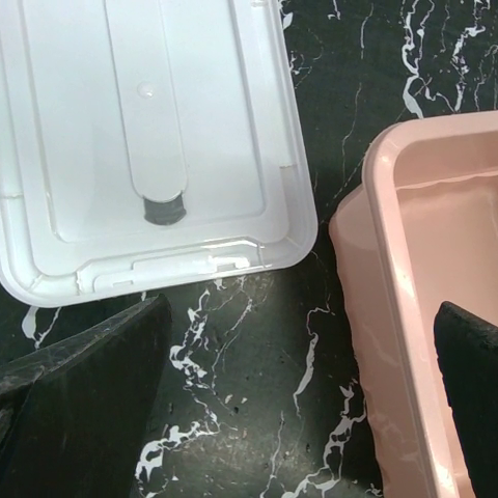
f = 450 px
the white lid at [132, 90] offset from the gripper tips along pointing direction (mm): 220
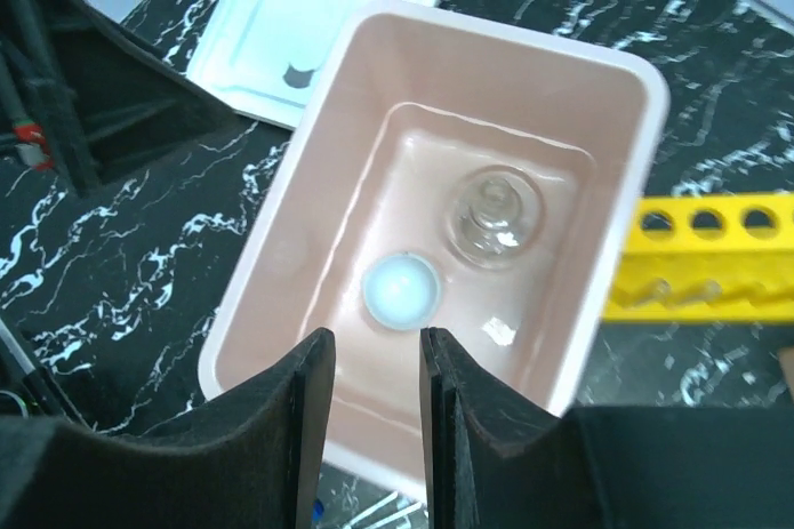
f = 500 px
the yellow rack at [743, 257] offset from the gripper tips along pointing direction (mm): 130
